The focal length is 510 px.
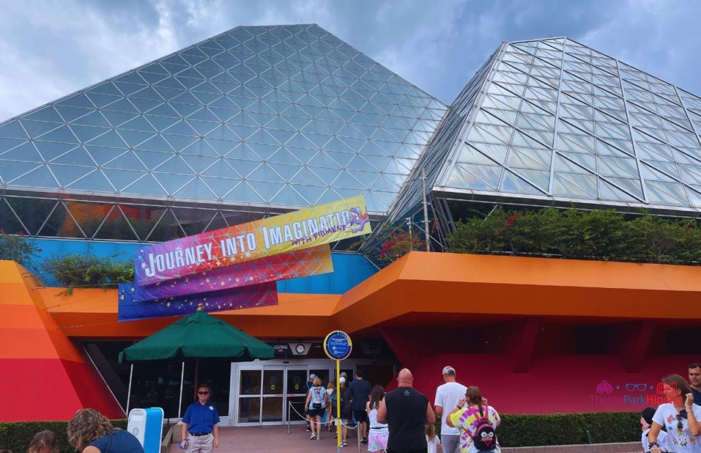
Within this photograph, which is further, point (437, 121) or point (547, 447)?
point (437, 121)

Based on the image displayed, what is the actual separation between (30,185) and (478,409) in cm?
1951

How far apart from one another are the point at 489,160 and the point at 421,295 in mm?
6606

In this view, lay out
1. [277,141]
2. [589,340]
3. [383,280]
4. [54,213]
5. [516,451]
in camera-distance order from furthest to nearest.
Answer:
[277,141]
[54,213]
[589,340]
[383,280]
[516,451]

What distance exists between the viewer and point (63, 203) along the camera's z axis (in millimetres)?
19750

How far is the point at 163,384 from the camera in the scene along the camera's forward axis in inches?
782

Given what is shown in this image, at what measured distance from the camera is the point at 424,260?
475 inches

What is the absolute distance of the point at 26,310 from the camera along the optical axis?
574 inches

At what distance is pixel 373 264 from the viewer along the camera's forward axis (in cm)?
2131

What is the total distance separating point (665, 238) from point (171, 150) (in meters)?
19.3

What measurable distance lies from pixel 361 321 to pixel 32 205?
13578 millimetres

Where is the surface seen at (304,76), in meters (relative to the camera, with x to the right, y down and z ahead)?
(-2.79, -9.18, 31.38)

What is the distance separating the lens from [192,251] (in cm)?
1585

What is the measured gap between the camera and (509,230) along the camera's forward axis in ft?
43.1

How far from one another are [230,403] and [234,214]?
727 centimetres

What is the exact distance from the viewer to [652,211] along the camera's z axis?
16.3 meters

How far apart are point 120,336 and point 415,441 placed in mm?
13717

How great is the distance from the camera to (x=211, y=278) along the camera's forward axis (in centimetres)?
1639

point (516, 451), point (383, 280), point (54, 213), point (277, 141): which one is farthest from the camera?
point (277, 141)

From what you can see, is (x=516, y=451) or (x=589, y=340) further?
(x=589, y=340)

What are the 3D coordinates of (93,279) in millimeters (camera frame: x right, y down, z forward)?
(-8450, 1755, 16844)

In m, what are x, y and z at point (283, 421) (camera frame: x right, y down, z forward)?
(-2.47, 7.20, 18.98)

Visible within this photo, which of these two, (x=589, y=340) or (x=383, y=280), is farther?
(x=589, y=340)
